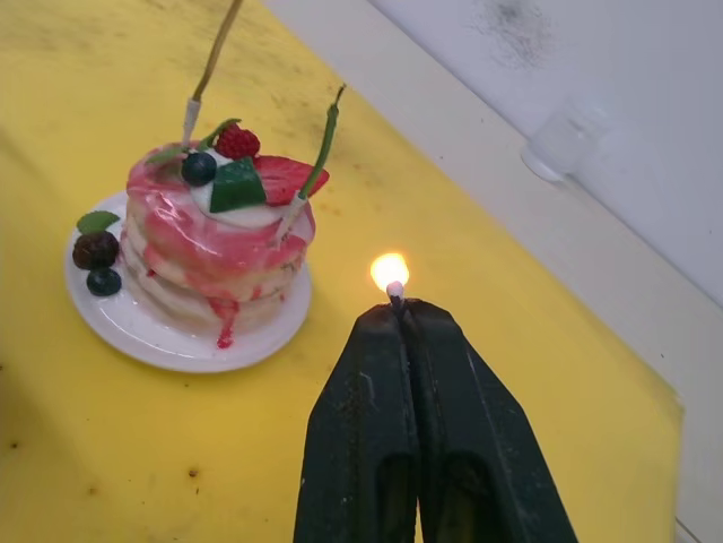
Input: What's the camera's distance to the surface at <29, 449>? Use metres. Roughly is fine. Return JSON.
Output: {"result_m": 0.16}
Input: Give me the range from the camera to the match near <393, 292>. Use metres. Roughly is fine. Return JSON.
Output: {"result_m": 0.11}
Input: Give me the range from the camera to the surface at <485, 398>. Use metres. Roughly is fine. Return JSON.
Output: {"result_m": 0.07}
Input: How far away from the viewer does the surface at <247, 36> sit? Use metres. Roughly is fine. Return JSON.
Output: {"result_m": 0.43}
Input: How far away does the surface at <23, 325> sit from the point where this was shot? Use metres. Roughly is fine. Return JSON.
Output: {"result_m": 0.19}
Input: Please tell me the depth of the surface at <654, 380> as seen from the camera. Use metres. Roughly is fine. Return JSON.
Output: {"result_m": 0.39}
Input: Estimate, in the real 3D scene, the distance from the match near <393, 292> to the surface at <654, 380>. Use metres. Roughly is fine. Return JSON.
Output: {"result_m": 0.38}
